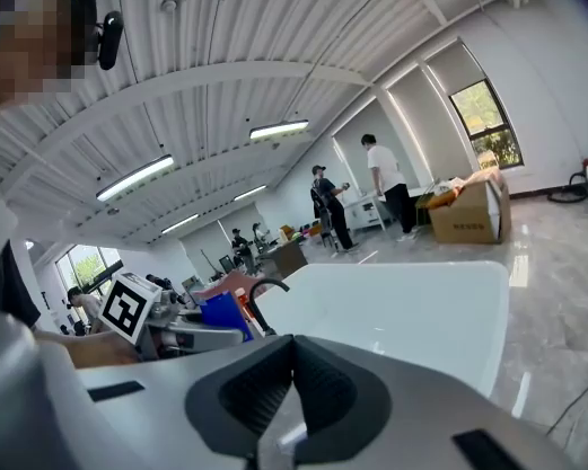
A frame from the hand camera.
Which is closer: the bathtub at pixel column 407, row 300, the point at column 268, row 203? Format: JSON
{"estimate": "bathtub at pixel column 407, row 300"}

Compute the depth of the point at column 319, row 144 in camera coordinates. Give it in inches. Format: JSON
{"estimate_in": 172.4}

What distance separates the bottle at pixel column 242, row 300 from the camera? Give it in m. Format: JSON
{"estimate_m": 1.045}

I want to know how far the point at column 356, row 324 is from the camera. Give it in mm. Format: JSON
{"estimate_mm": 1165}

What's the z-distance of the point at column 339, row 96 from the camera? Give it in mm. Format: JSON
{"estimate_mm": 2992}

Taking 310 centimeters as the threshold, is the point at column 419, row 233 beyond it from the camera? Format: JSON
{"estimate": false}

